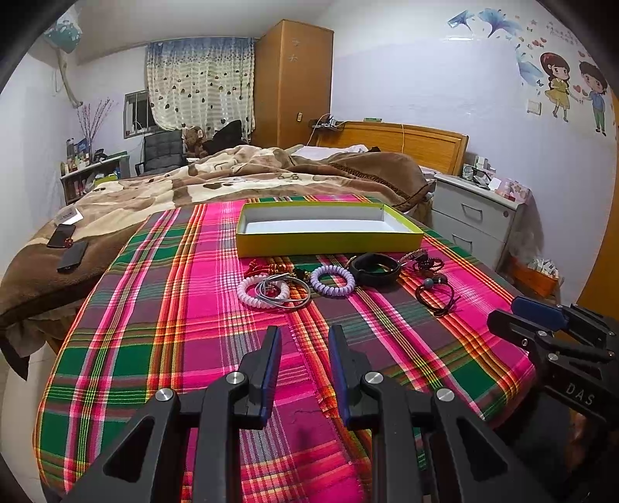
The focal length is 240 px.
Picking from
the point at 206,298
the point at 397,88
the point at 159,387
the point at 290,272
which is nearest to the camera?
the point at 159,387

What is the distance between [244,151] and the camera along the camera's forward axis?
1.423 meters

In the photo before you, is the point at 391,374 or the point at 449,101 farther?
the point at 449,101

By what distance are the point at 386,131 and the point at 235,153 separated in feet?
3.546

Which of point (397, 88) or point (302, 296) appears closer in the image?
point (302, 296)

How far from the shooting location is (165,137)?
6.292ft

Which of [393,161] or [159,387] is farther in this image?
[393,161]

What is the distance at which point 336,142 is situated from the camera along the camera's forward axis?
1.923m

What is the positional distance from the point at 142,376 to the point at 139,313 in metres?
0.084

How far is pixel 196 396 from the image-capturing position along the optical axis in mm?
70

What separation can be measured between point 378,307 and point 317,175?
1.037 m

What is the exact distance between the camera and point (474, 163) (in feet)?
3.408

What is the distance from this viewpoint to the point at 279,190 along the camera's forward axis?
85.7cm

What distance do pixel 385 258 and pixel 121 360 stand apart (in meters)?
0.321

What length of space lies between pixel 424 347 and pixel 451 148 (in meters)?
1.391

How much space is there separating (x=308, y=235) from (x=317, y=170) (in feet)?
3.345

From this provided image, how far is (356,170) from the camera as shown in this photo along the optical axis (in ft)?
3.605

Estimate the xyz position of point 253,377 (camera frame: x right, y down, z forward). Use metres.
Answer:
(-0.019, 0.039, 0.079)

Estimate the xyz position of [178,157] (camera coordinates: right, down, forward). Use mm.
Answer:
(-1352, -1193, 2043)

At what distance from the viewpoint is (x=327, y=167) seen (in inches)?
45.96

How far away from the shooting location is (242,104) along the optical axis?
219.6 cm

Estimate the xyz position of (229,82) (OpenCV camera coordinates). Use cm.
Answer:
(-88.6, -216.2, 199.8)

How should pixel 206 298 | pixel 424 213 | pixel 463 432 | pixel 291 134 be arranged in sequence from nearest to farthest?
pixel 463 432 < pixel 206 298 < pixel 424 213 < pixel 291 134
